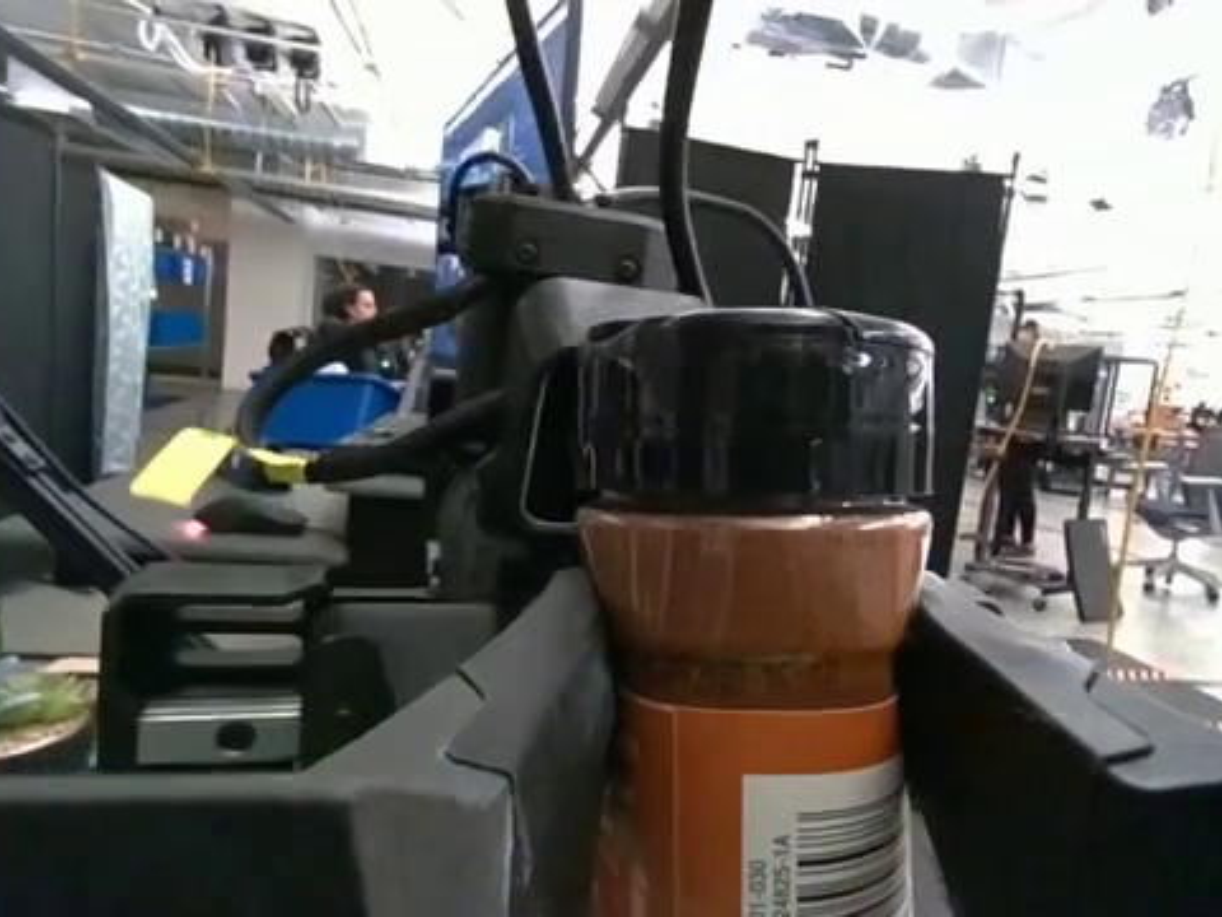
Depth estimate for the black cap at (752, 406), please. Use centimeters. Roughly 8.6 centimeters from the viewpoint.
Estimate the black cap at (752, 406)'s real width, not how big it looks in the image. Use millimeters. About 21 millimeters, judging by the image.
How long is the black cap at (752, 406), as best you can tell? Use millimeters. It's 40 millimeters long.
